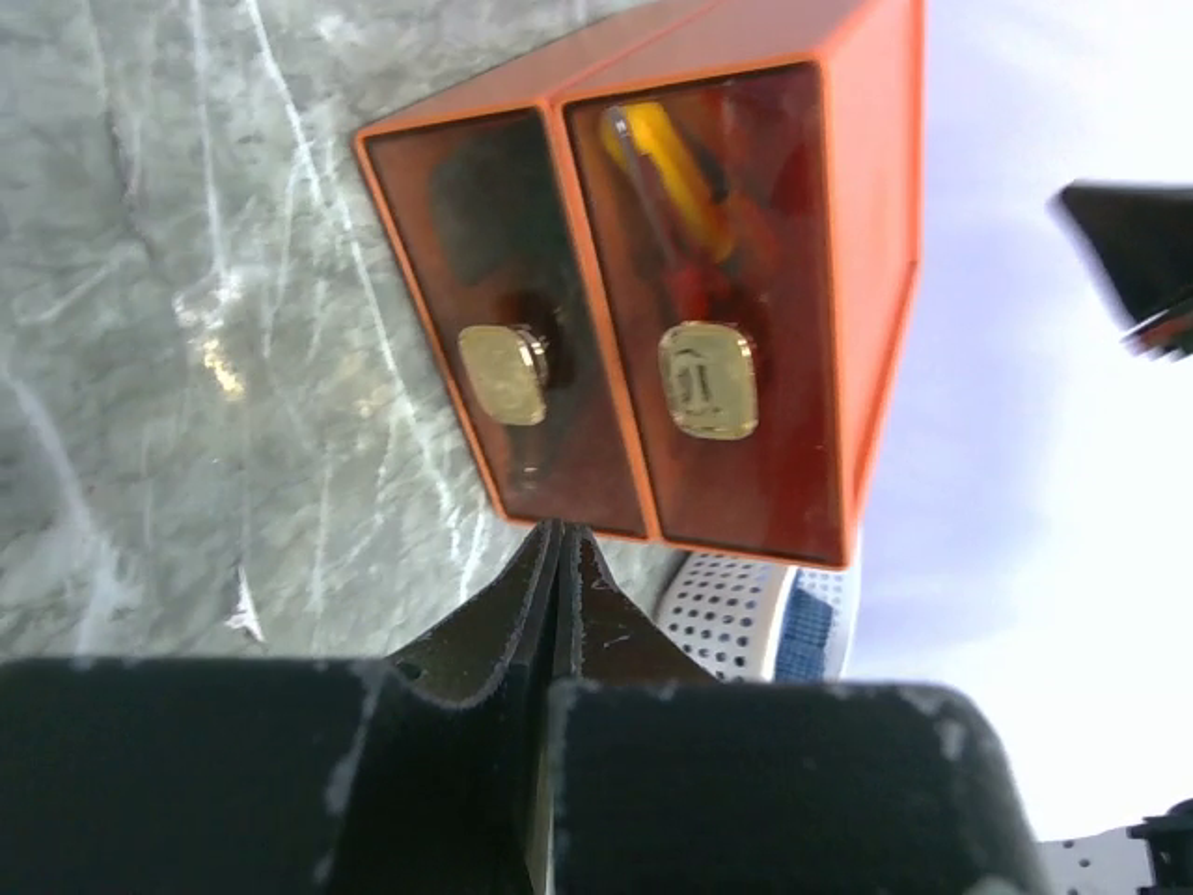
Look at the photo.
Query: Find the true width of the gold latch at [705, 358]. Round it. Tell me briefly.
Result: From the image, the width of the gold latch at [705, 358] is estimated at 3 cm.
Query: The blue patterned cloth at [809, 616] — depth? Round it. Tell me briefly.
Result: The blue patterned cloth at [809, 616] is at a depth of 71 cm.
Query: i need the depth for the orange box at [653, 224]
Round it. Tell me briefly.
Result: The range from the camera to the orange box at [653, 224] is 21 cm.
